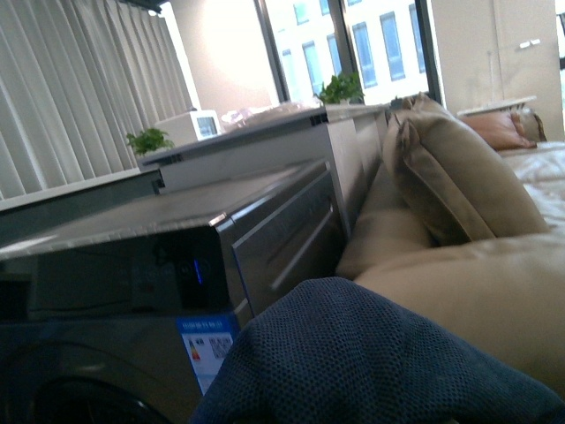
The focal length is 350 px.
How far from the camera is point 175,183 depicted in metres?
1.00

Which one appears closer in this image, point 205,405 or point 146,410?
point 205,405

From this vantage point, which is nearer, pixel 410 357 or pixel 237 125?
pixel 410 357

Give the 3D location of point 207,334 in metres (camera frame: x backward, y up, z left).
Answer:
(-0.370, -0.124, 0.079)

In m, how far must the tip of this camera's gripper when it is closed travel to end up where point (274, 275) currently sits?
0.35

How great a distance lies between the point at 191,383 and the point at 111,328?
123 millimetres

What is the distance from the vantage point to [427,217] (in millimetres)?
624

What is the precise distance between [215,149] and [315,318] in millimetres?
898

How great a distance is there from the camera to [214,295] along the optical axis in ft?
1.18

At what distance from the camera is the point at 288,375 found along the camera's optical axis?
64mm

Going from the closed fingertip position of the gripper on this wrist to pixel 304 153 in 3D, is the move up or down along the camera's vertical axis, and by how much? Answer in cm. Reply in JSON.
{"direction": "up", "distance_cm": 17.4}

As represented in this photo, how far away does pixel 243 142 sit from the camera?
0.90 meters

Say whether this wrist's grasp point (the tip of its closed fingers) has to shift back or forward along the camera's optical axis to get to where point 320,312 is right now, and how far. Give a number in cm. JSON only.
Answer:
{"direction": "back", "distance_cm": 2.1}

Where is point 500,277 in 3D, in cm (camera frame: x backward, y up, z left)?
(-35.9, -6.3, -22.5)

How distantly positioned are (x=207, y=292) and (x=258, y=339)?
12.02 inches

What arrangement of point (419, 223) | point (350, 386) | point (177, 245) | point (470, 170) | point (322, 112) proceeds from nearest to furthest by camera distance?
point (350, 386)
point (177, 245)
point (470, 170)
point (419, 223)
point (322, 112)

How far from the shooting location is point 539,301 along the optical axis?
317 millimetres

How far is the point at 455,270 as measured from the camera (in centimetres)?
39.5

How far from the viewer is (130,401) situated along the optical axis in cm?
46.9

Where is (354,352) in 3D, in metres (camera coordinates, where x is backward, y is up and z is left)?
(-0.069, -0.027, -0.014)

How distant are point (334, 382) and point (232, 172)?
0.89 meters

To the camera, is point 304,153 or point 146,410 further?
point 304,153

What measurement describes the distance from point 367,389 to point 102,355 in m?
0.49

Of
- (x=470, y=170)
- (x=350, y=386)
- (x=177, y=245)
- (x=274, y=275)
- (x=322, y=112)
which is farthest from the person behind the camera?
(x=322, y=112)

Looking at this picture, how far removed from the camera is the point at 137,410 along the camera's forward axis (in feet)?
1.54

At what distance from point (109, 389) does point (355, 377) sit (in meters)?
0.53

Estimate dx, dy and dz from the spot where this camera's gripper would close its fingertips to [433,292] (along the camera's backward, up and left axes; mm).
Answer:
(-265, -57, -150)
